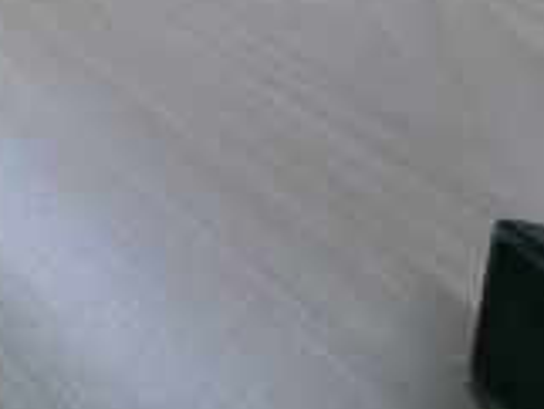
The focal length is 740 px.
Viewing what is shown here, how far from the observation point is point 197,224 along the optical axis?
11.3 centimetres

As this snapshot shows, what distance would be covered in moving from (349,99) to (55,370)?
67mm

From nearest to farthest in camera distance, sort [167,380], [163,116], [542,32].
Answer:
[167,380] → [163,116] → [542,32]

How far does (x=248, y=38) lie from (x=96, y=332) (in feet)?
0.201

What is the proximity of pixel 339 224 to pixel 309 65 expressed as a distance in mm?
32

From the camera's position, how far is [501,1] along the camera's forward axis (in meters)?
0.148

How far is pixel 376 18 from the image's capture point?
0.141 metres

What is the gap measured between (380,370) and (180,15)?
0.072 m

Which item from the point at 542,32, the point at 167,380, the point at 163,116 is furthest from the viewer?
the point at 542,32

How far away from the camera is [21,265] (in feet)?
0.344

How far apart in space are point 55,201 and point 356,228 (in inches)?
1.84

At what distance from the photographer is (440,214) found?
0.121 metres

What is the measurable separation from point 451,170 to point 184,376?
55 mm

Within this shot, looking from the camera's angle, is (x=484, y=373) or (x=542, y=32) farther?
(x=542, y=32)

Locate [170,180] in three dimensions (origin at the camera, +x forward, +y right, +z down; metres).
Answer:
(0.117, -0.016, -0.004)

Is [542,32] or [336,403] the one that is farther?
[542,32]

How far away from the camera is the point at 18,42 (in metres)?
0.126

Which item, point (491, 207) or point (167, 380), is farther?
point (491, 207)

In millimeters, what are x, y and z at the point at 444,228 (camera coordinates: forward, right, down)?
(120, 26, 4)

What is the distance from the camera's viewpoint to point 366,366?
107 millimetres

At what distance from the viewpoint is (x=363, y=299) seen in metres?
0.112

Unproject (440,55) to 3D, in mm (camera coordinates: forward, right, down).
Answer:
(139, 29, -26)

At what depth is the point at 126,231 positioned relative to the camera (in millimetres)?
111
